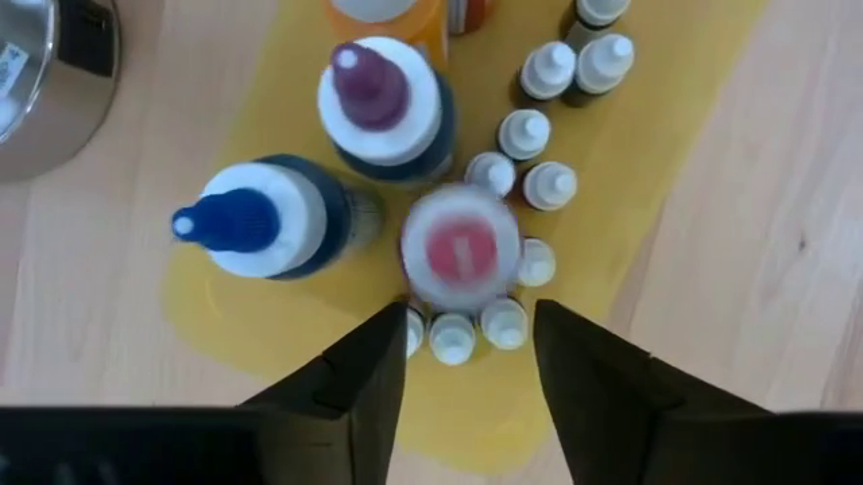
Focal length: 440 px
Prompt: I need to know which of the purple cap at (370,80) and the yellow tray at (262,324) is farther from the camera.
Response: The yellow tray.

